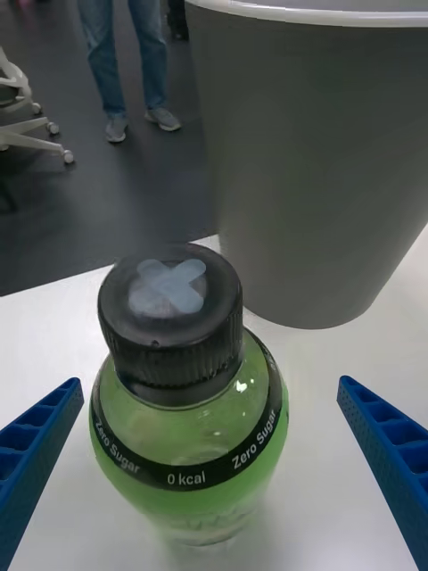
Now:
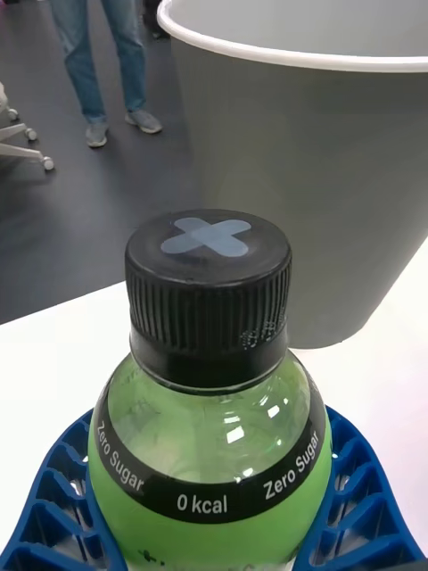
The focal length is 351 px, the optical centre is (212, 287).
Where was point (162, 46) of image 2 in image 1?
[184, 46]
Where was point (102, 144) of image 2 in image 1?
[121, 140]
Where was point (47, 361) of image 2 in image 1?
[57, 329]
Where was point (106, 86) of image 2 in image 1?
[128, 83]
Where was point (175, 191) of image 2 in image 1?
[190, 188]
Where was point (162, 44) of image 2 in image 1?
[185, 44]
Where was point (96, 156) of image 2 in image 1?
[115, 151]
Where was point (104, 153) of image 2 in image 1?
[123, 149]
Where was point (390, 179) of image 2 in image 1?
[392, 145]
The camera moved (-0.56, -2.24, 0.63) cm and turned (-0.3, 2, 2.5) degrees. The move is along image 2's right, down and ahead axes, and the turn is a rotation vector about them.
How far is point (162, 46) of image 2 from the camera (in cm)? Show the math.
Same point in image 1: (184, 46)
Lens distortion: small
With the camera's turn undone = (184, 46) rotated by (0.3, -2, -2.5) degrees = (161, 44)
Disparity in y = 44 - 46 = -2 px, too small to triangulate
Estimated depth ≈ 321.4 cm
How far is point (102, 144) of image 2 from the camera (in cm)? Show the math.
Same point in image 1: (121, 140)
Lens distortion: small
With the camera's turn undone = (121, 140) rotated by (0.3, -2, -2.5) degrees = (101, 141)
Disparity in y = 141 - 144 = -3 px, too small to triangulate
Estimated depth ≈ 203.4 cm
